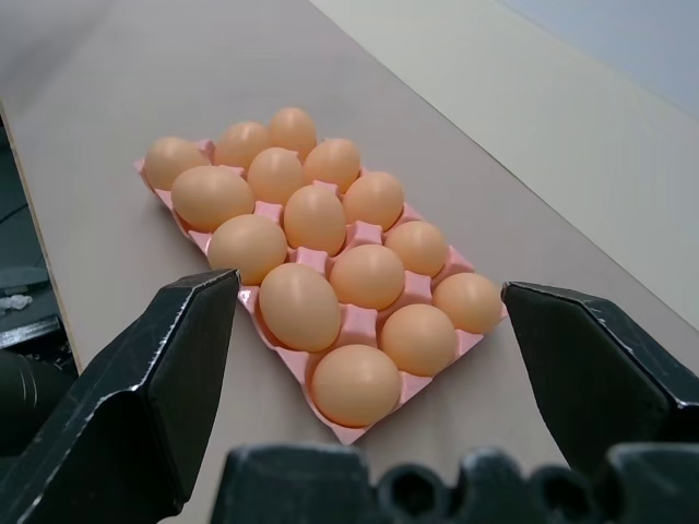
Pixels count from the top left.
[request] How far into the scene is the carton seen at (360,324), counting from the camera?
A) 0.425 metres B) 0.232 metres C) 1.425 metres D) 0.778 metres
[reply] B)
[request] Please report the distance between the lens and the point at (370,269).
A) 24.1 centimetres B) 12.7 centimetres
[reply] A)
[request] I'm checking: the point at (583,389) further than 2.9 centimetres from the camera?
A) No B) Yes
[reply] B)
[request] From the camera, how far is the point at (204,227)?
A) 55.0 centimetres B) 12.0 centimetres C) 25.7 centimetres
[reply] C)
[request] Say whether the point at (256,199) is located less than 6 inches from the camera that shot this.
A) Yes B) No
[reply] B)
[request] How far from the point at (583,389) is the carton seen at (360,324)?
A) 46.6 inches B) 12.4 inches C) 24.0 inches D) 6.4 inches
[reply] D)
